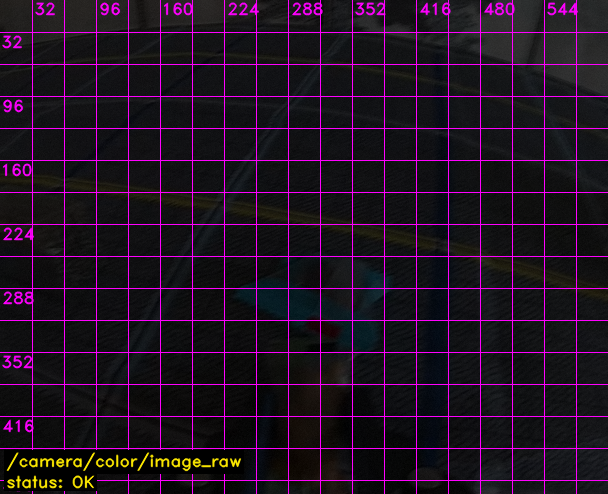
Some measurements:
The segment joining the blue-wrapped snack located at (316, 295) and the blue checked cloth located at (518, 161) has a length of 19.6 cm.
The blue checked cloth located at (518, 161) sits 24.2 cm from the camera.
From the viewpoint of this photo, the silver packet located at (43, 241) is 12.8 cm away.
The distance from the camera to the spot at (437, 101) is 29.8 cm.
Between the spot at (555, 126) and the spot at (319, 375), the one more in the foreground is the spot at (319, 375).
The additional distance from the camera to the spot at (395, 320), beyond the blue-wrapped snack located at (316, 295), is 2.7 cm.
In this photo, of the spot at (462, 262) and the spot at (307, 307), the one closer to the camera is the spot at (307, 307).
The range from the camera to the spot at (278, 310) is 12.2 cm.
